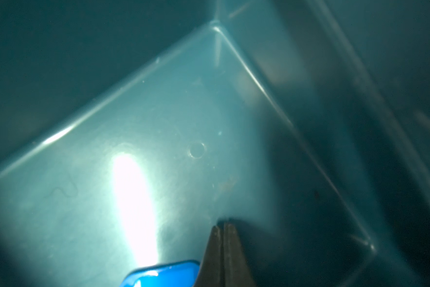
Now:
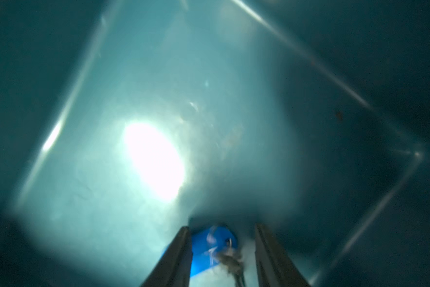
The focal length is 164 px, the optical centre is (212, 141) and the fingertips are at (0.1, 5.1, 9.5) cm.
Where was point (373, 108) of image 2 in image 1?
[342, 197]
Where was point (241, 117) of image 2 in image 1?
[238, 168]
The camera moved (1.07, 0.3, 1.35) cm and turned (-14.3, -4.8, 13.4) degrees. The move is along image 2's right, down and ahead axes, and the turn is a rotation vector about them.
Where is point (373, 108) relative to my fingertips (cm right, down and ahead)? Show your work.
Match in image 1: (342, 197)
Lens distortion: small, but non-square pixels can throw off triangulation
Depth ≈ 10.2 cm
Right of the camera = (x − centre x) × depth ÷ focal length = (373 − 212) × 10.2 ÷ 164 = 10.0 cm
Down from the camera = (y − centre y) × depth ÷ focal length = (108 − 141) × 10.2 ÷ 164 = -2.1 cm
Offset = (right, down, depth) − fingertips = (10.0, -2.1, 10.2) − (0.1, 5.1, 9.5) = (9.9, -7.2, 0.7) cm
Between the fingers? no
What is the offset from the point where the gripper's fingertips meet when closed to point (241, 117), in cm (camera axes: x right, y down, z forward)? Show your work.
Match in image 1: (238, 168)
Lens distortion: small
Without the rotation = (238, 168) rotated by (14.3, 4.8, -13.4) degrees = (253, 119)
Shift in x = 253 − 241 = 12 px
Pixels from centre = 253 − 212 = 41 px
Depth = (focal length × move right − pixels from centre × move ahead) ÷ shift = (164 × 1.07 − 41 × 1.35) ÷ 12 = (175.48 − 55.35) ÷ 12 = 120.13 ÷ 12 = 10.0 cm
Right of the camera = (x − centre x) × depth ÷ focal length = (241 − 212) × 10.0 ÷ 164 = 1.8 cm
Down from the camera = (y − centre y) × depth ÷ focal length = (117 − 141) × 10.0 ÷ 164 = -1.5 cm
Offset = (right, down, depth) − fingertips = (1.8, -1.5, 10.0) − (0.1, 5.1, 9.5) = (1.7, -6.6, 0.5) cm
Between the fingers? no
